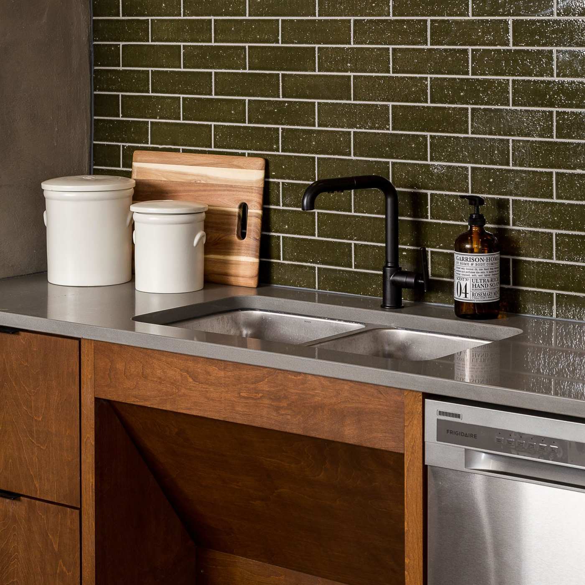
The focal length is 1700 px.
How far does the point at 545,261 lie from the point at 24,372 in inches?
47.3

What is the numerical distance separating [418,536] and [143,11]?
7.07 feet

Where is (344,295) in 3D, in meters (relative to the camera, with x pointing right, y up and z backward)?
(0.13, -0.01, -4.25)

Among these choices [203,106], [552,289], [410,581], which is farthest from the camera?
[203,106]

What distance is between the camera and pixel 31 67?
15.2 feet

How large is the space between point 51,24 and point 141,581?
5.26 feet

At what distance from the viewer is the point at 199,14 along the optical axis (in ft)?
14.8

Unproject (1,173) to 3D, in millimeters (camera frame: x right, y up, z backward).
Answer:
(-777, 317, -4527)

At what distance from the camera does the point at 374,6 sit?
3.99 m

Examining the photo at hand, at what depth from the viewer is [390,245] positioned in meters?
3.88

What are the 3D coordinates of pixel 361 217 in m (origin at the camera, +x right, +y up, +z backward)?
(0.17, 0.18, -4.17)

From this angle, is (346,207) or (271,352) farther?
(346,207)

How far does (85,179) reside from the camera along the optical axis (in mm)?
4445

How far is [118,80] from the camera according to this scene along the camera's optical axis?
4.85m

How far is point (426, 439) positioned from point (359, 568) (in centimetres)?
66

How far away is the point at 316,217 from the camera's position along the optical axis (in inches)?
169

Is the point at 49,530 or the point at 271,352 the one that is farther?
the point at 49,530

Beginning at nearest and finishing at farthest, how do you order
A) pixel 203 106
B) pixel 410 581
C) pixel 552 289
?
pixel 410 581 < pixel 552 289 < pixel 203 106

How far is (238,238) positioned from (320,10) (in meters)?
0.66

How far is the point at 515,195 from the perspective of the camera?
3.77m

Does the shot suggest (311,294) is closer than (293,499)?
No

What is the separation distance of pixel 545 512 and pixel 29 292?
74.5 inches

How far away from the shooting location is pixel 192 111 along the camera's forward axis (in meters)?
4.62
